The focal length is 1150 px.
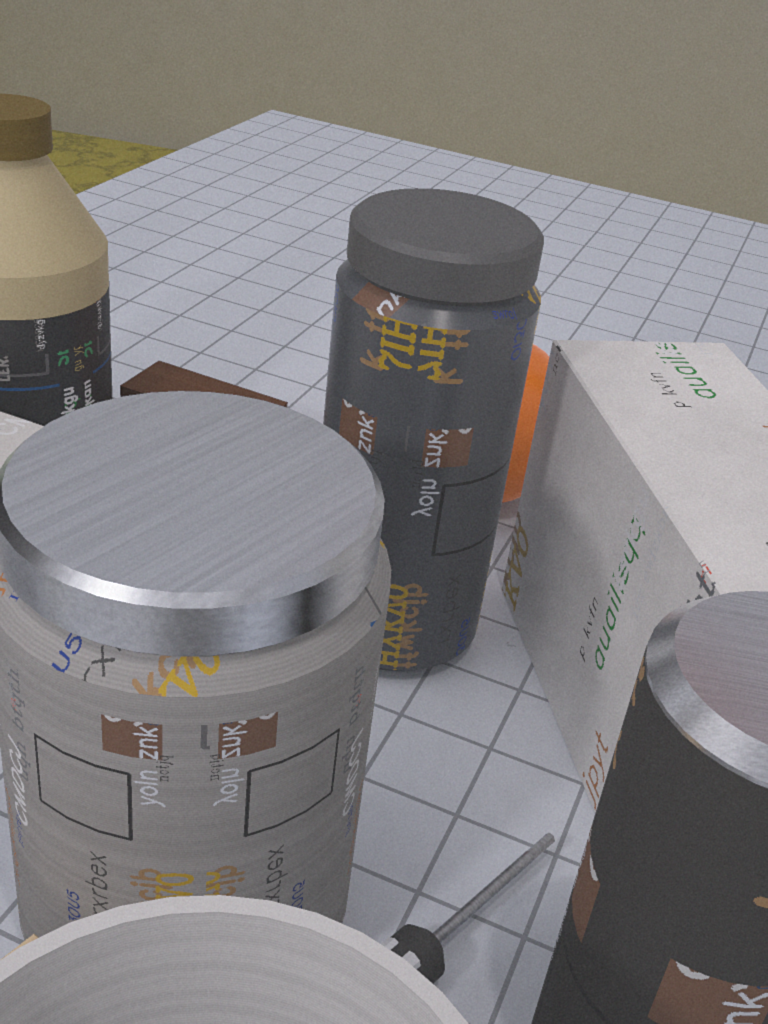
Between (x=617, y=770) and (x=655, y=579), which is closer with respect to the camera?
(x=617, y=770)

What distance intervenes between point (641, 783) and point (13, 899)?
180 millimetres

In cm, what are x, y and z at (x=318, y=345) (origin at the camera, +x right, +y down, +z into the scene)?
(-3.4, -8.5, 59.1)

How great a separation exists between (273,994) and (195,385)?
1.027ft

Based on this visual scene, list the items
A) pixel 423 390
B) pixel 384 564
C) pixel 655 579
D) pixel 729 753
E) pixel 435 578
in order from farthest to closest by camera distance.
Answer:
pixel 435 578 → pixel 423 390 → pixel 655 579 → pixel 384 564 → pixel 729 753

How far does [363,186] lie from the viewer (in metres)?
0.806

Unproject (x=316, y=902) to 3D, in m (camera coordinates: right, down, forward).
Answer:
(-0.016, 0.091, 0.267)

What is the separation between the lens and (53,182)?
382 millimetres

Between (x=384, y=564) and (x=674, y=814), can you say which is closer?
(x=674, y=814)

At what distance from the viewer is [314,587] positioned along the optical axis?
21.2 centimetres

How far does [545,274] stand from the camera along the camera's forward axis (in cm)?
70.5

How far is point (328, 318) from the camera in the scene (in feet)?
2.032

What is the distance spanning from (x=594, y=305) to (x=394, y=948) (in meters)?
0.467

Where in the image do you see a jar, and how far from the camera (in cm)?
[186,655], 20.9 cm

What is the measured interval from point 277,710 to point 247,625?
0.83 inches

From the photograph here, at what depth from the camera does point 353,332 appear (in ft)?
1.073

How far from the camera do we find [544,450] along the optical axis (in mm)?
386

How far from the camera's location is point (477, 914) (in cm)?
31.3
